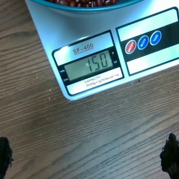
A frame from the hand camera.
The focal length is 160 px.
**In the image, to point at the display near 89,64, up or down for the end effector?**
up

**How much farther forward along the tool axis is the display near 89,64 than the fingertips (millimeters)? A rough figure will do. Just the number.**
105

